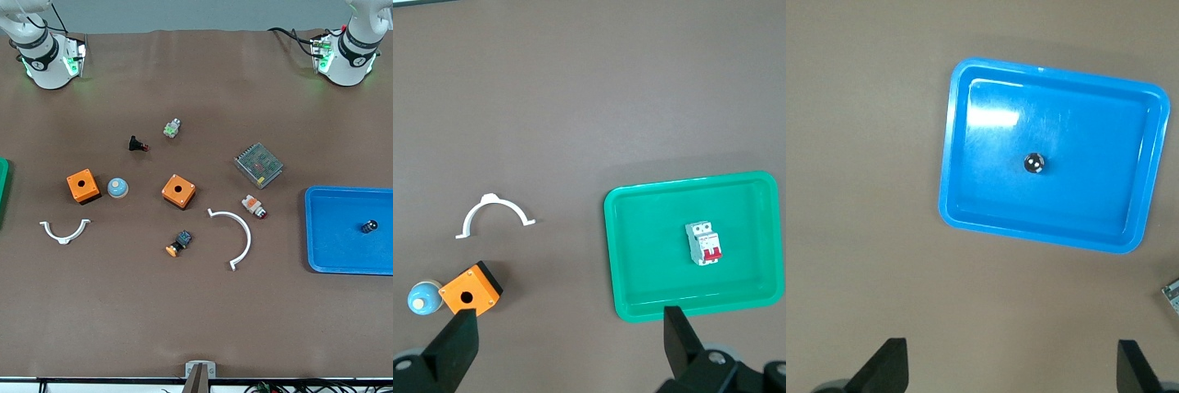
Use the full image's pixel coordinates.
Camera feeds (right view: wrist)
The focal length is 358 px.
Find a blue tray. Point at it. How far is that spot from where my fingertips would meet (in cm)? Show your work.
Where the fingertips would meet: at (1012, 359), depth ≈ 16.4 cm
Blue tray: at (1097, 211), depth ≈ 59.4 cm
Forward = object depth - fingertip depth = 59.4 - 16.4 = 43.0 cm
Right of the fingertips ≈ 11.5 cm
Down from the fingertips ≈ -8.5 cm
Distance = sqrt(forward^2 + right^2 + down^2) = sqrt(43.0^2 + 11.5^2 + (-8.5)^2) = 45.3 cm
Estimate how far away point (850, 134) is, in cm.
58.8
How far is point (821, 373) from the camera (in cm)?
68.0
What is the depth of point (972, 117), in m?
0.572
